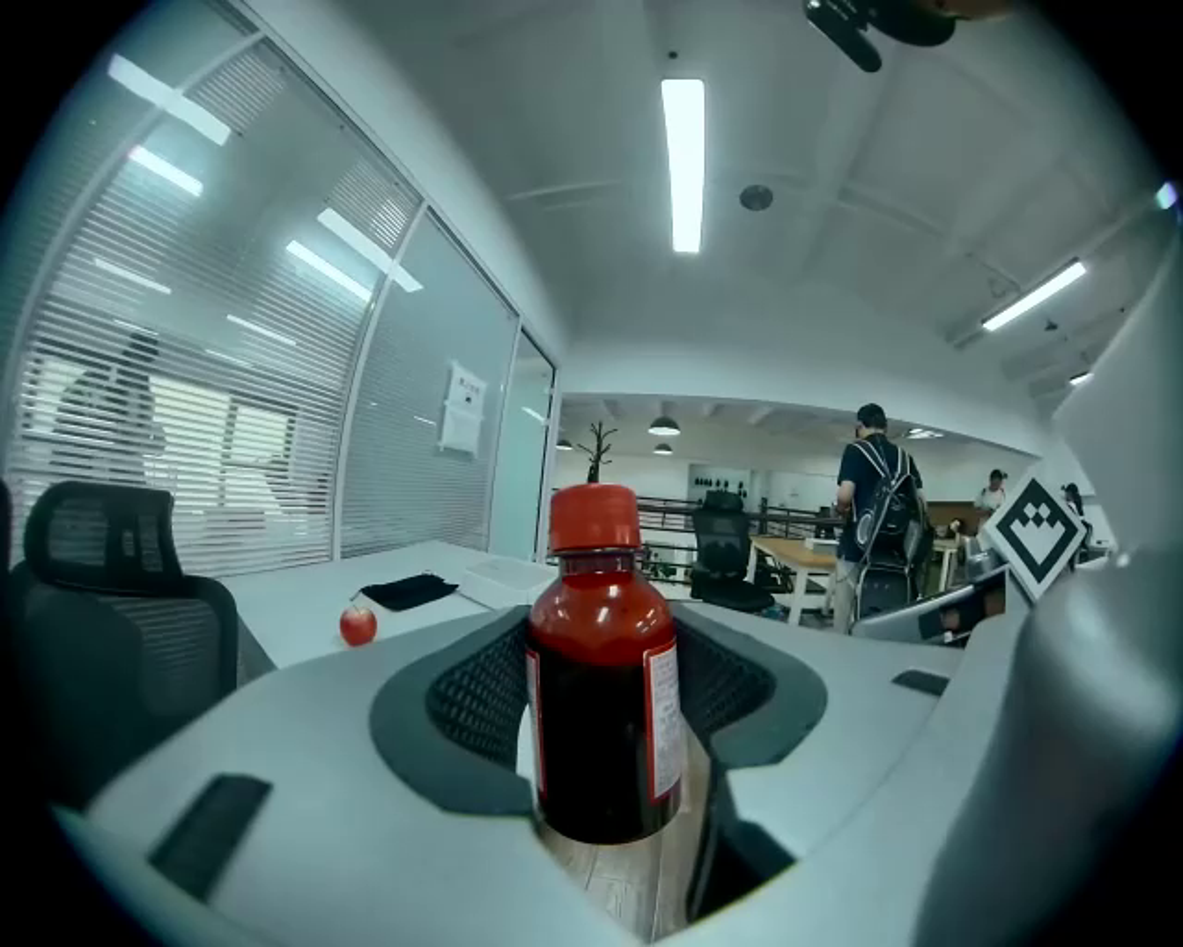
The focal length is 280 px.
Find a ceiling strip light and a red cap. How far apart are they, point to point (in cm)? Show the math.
Ceiling strip light: pixel (688, 222), depth ≈ 135.8 cm
Red cap: pixel (588, 515), depth ≈ 9.1 cm
Gap across the image ≈ 170.5 cm
Depth gap = 135.8 − 9.1 = 126.7 cm
Distance = √(gap across the image² + depth gap²) = √(170.5² + 126.7²) = 212.4 cm
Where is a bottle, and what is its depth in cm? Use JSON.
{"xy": [601, 646], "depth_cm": 8.2}
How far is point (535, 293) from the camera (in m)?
2.075
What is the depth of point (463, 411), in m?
1.453
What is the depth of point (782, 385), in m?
2.423
